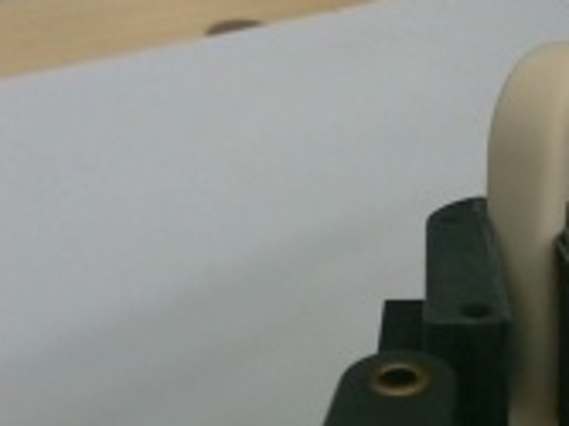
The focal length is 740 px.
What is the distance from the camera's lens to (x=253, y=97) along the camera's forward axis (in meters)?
0.389

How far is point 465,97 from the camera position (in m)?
0.411

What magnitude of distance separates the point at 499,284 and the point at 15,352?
0.225 meters

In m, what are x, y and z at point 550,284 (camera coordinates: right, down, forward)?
(0.035, 0.010, 0.093)

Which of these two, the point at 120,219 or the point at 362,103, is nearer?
the point at 120,219

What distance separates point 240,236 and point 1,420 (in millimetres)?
109

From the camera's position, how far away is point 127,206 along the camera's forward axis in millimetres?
327

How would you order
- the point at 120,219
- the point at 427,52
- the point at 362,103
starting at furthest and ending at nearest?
the point at 427,52 > the point at 362,103 > the point at 120,219

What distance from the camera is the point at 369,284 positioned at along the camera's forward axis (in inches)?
12.17

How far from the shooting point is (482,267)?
87 millimetres

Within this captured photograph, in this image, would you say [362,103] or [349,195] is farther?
[362,103]

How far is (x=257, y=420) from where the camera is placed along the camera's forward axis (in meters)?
0.262

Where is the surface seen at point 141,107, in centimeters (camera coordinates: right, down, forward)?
(-6.4, -5.0, 37.2)

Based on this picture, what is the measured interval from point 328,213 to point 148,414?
0.390 feet

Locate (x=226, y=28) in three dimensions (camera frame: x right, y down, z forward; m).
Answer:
(-0.032, -0.111, 0.465)

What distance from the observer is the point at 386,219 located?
0.337m

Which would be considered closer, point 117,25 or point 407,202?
point 407,202

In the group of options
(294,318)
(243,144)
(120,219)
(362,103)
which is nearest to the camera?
(294,318)

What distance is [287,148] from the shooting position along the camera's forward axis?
363 mm

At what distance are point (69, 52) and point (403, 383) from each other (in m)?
0.390

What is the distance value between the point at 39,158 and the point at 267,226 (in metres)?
0.099

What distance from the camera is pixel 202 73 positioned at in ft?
1.302

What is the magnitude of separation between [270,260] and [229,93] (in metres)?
0.111
